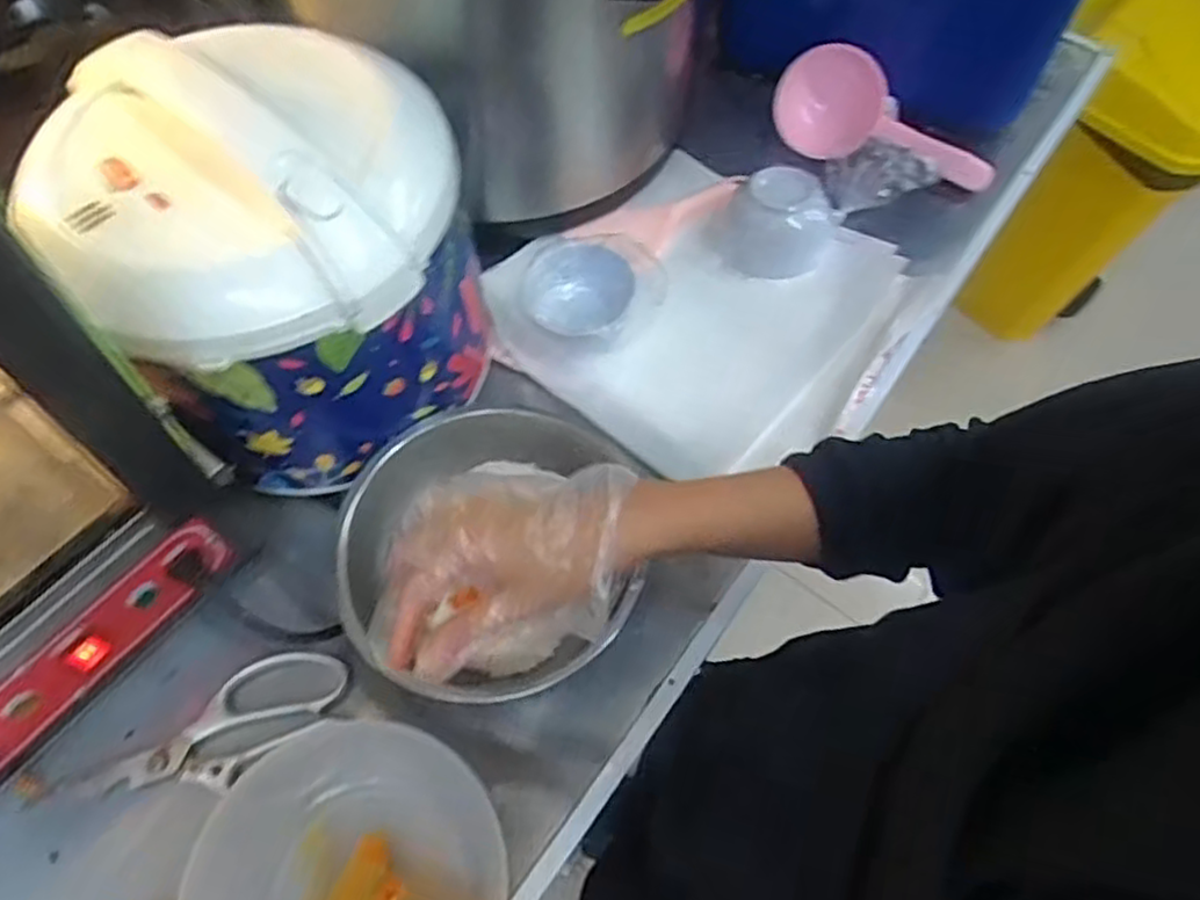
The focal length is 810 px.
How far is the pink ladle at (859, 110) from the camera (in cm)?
77.0
